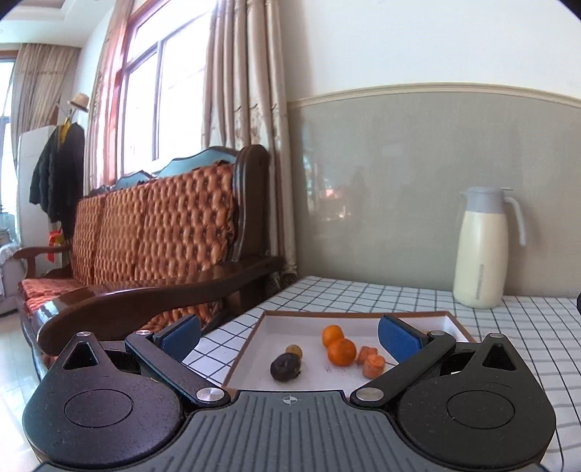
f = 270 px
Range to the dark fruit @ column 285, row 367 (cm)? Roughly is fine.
Roughly 34 centimeters.
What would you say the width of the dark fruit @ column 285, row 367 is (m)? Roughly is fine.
Roughly 0.04 meters.
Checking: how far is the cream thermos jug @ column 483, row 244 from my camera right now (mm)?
Roughly 481 millimeters.
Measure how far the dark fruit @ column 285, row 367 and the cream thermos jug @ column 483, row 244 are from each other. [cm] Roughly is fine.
Roughly 48 centimeters.
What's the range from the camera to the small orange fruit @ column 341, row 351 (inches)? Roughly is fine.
Roughly 14 inches.
